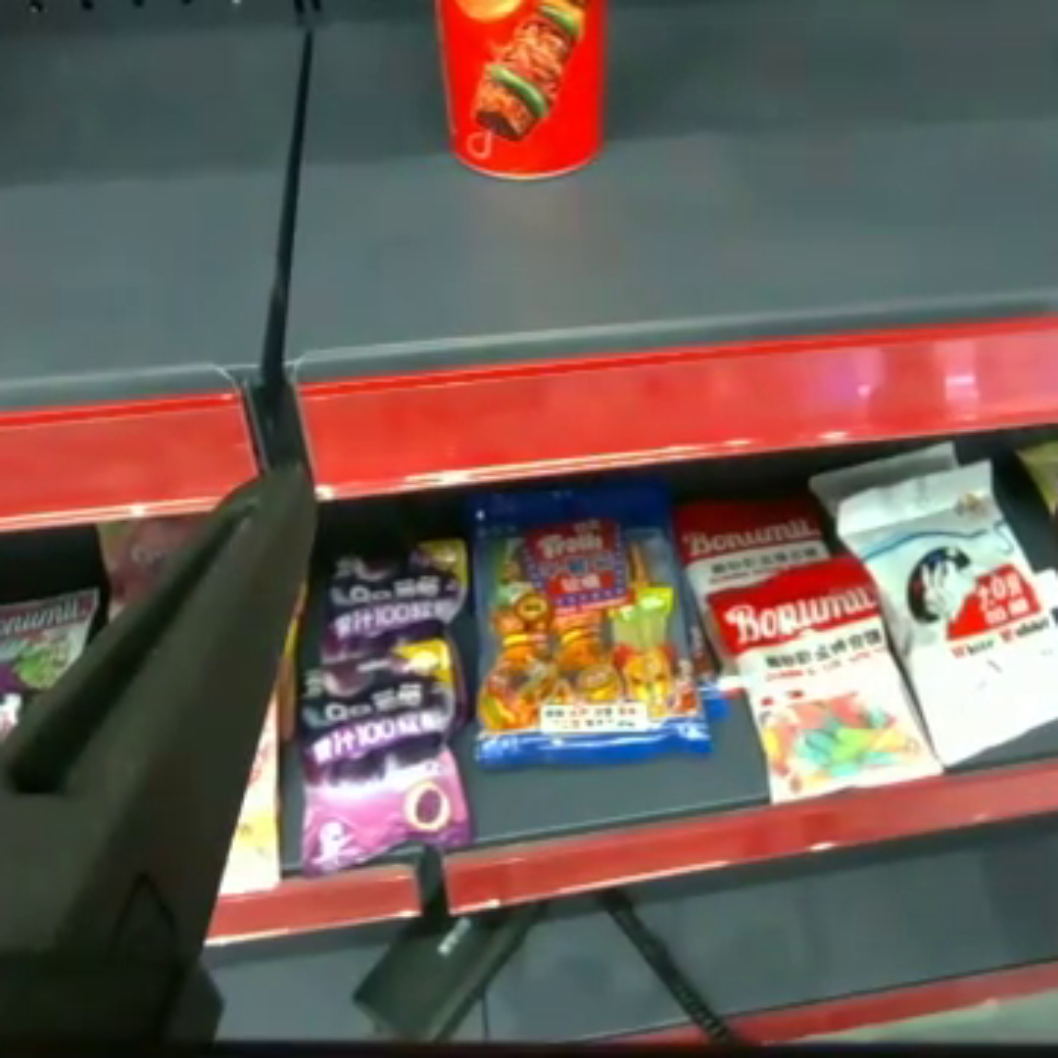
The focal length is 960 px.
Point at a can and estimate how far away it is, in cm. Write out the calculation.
Position in the image: (524, 48)
Endpoints: (448, 89), (601, 89)
Apparent size = 601 - 448 = 153 px
True size ≈ 6.3 cm
Distance = focal length · true size / apparent size = 960 · 6.3 / 153 = 39.5 cm
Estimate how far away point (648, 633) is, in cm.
71.2
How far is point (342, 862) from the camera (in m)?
0.63
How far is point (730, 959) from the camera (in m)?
0.99
